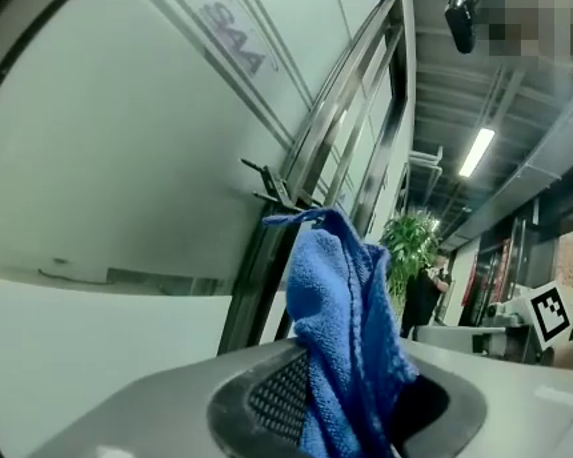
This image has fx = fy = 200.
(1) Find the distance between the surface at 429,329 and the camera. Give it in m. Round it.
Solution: The camera is 0.17 meters from the surface at 429,329.
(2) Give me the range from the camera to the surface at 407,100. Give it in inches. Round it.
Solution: It's about 57 inches away.
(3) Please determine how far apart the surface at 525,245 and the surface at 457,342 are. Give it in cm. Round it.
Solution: It comes to 393 centimeters.
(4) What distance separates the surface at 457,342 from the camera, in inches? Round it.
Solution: I'd estimate 5 inches.
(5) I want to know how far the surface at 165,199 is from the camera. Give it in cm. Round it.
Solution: Roughly 37 centimeters.
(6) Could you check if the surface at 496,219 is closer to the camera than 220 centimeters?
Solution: No.
